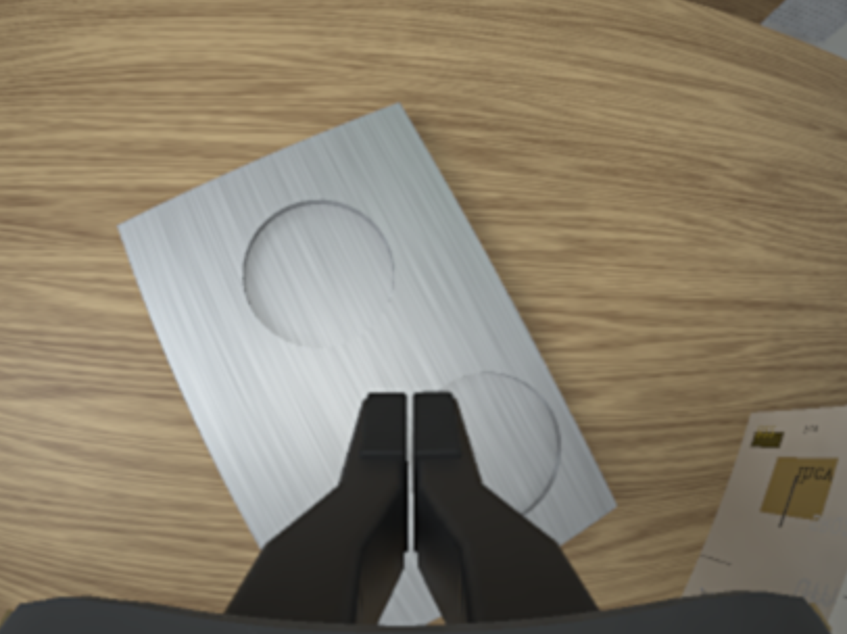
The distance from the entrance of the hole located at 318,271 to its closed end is 0.5 cm.
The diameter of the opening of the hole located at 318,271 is 5.2 cm.
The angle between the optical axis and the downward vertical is 13 deg.
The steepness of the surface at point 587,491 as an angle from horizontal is 0 deg.
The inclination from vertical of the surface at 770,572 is 0 deg.
